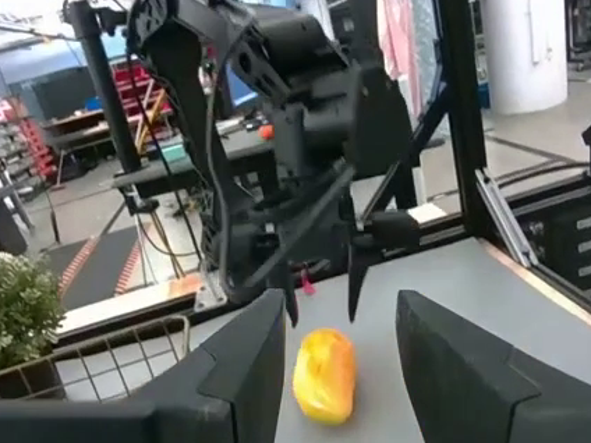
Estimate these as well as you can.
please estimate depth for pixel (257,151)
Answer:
Around 40.1 inches
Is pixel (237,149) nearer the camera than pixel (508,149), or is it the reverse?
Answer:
Pixel (237,149)
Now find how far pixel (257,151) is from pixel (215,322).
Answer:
Around 19.2 inches
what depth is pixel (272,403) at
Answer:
Around 3.4 inches
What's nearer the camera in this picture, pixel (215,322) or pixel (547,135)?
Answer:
Pixel (215,322)
